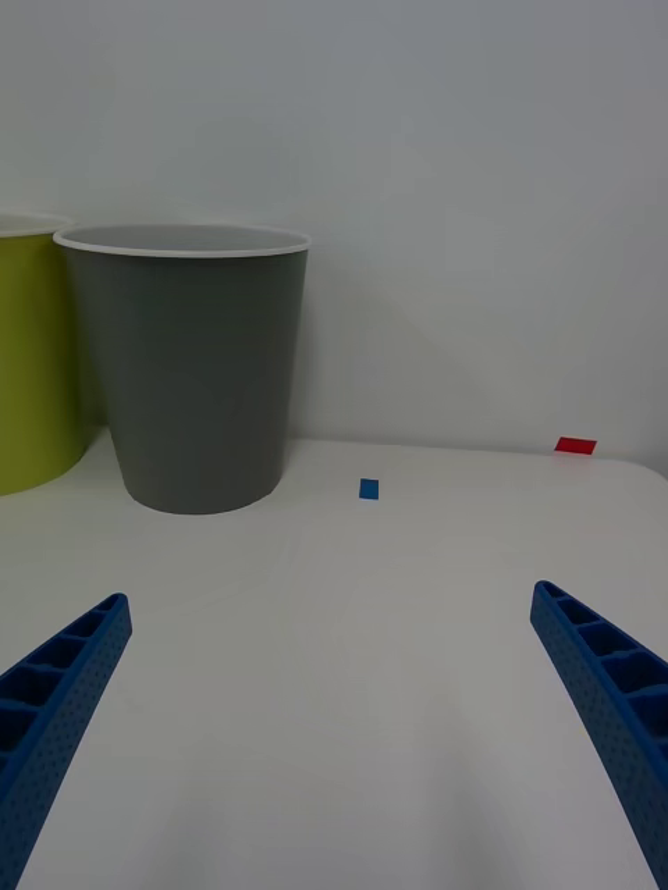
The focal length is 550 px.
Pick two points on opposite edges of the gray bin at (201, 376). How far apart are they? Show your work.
True span ≈ 28.4 cm
Opposite edges: (175, 513), (182, 225)
Apparent span = sqrt((182 - 175)^2 + (513 - 225)^2) = 288 px
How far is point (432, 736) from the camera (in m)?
0.303
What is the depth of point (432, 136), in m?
0.479
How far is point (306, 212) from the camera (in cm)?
52.6
